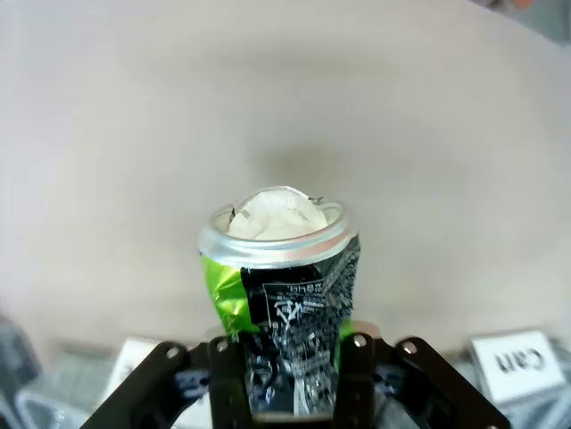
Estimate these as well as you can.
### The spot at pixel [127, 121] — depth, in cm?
20.4 cm

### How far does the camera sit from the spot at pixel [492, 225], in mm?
235 mm

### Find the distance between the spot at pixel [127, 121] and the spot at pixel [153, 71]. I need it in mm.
41 mm

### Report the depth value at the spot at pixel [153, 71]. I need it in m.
0.194 m

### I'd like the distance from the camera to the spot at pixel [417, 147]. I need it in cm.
21.4 cm

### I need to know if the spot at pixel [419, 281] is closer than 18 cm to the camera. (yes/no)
no

